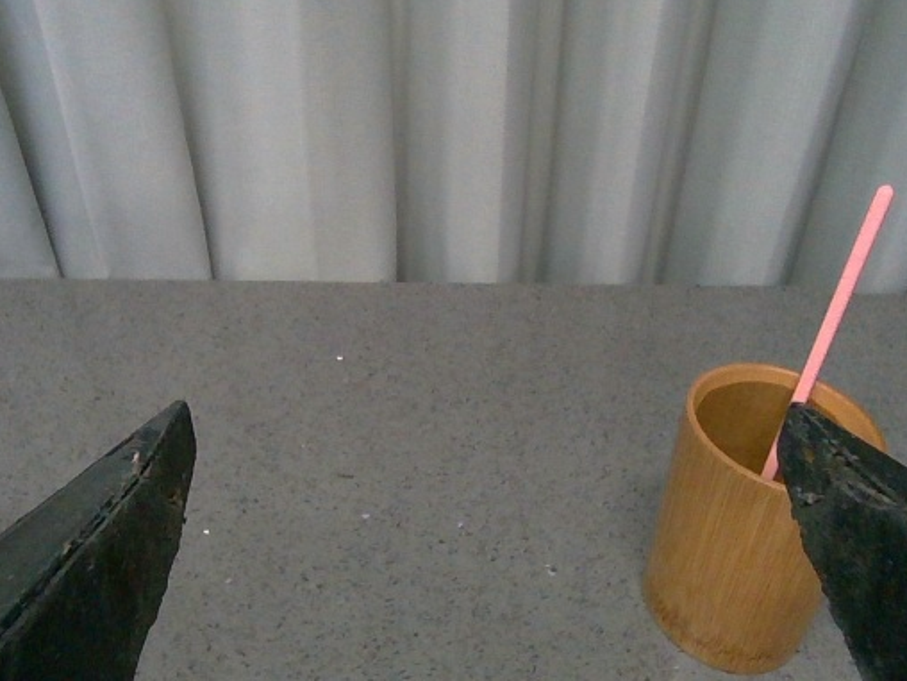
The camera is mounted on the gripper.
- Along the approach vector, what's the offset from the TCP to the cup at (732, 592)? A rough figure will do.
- 13 cm
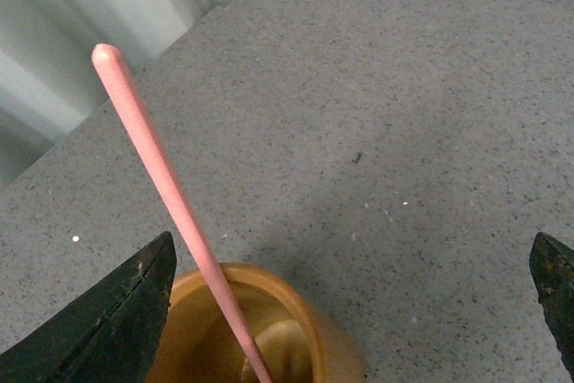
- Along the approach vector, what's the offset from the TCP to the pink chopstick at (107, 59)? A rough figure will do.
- 4 cm
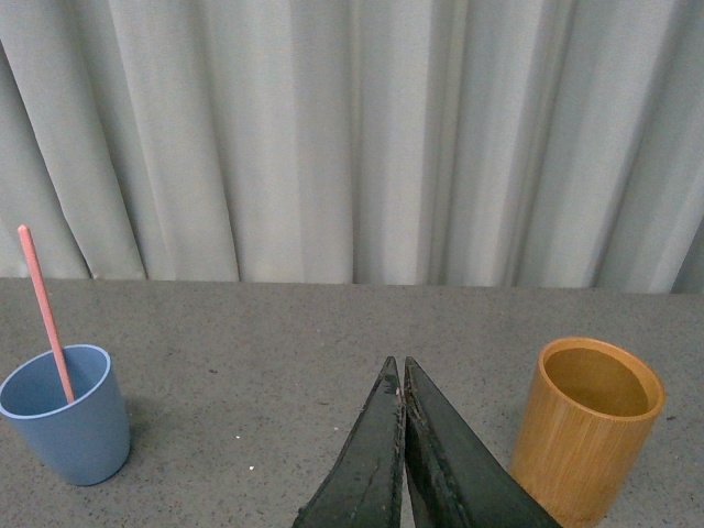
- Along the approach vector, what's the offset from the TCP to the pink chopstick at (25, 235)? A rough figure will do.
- 19 cm
